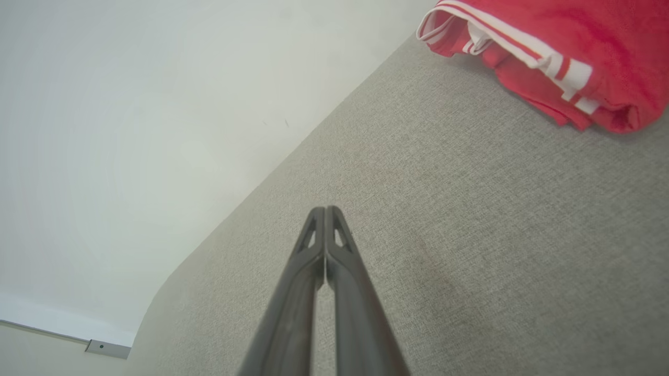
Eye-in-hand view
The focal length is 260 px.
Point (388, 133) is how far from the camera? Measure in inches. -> 10.1
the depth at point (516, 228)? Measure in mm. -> 137
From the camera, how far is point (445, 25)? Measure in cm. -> 20.7
